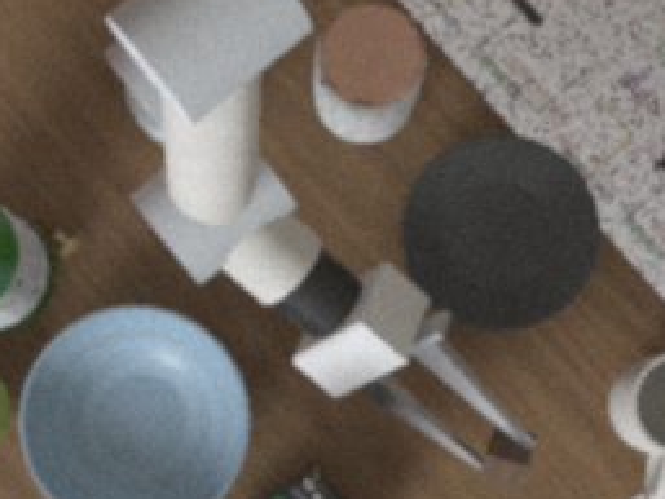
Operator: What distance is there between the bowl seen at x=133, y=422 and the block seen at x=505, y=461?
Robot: about 0.29 m
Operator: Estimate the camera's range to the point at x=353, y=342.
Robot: about 1.02 m
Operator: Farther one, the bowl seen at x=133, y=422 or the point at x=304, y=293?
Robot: the bowl seen at x=133, y=422
